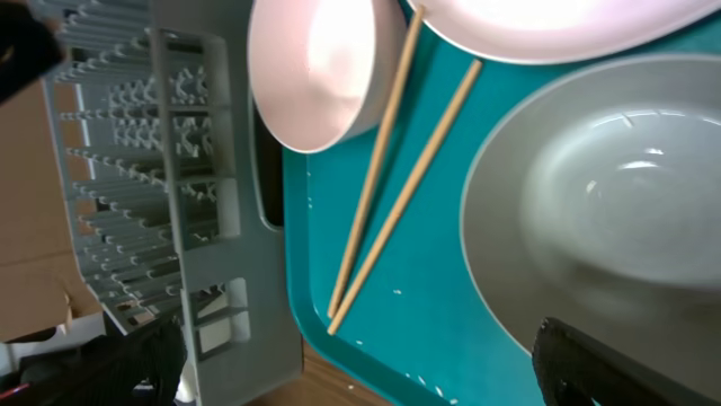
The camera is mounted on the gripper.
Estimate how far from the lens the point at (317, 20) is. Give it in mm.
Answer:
250 millimetres.
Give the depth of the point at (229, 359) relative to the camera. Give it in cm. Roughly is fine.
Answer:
31 centimetres.
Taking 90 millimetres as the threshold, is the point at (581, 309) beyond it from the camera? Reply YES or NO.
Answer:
YES.
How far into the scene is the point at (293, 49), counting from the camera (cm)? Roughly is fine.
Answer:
26 centimetres.
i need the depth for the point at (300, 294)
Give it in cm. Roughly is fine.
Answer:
33 centimetres.
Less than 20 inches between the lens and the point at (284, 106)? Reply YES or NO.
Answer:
YES.
